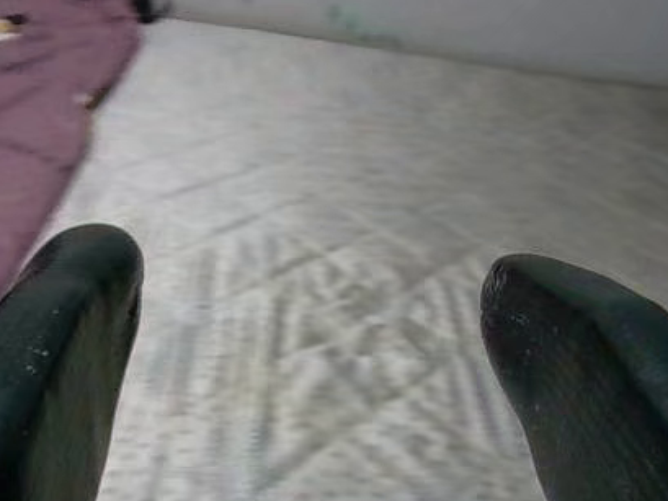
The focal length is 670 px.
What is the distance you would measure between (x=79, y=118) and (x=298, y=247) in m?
0.37

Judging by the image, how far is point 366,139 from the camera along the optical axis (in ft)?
3.39

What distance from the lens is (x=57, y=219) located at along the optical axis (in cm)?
72.1

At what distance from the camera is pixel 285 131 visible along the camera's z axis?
1.00 meters

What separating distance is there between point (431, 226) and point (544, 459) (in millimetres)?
781

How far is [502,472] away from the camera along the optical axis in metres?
0.56

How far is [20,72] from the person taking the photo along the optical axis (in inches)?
36.95

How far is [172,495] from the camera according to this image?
1.581ft

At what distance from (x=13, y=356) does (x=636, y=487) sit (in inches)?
2.46

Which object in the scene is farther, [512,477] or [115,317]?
[512,477]

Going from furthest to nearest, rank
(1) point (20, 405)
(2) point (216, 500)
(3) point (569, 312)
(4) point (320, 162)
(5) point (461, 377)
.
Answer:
(4) point (320, 162) → (5) point (461, 377) → (2) point (216, 500) → (3) point (569, 312) → (1) point (20, 405)

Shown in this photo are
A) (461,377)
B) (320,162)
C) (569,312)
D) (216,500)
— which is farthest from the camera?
(320,162)

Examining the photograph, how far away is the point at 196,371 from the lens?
0.58 m

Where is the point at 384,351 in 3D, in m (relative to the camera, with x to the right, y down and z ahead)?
(0.047, 0.098, 0.653)

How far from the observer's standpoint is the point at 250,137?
0.96m

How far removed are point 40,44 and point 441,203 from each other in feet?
2.25

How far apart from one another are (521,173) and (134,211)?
590mm

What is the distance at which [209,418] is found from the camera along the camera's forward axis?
0.55m

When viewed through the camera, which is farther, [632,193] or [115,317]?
[632,193]

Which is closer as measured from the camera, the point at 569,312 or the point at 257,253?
the point at 569,312

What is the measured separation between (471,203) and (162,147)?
0.43m

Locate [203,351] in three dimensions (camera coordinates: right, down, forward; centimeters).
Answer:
(-12.1, 9.3, 60.4)

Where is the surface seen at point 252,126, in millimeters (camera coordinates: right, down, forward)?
(-125, -187, 994)
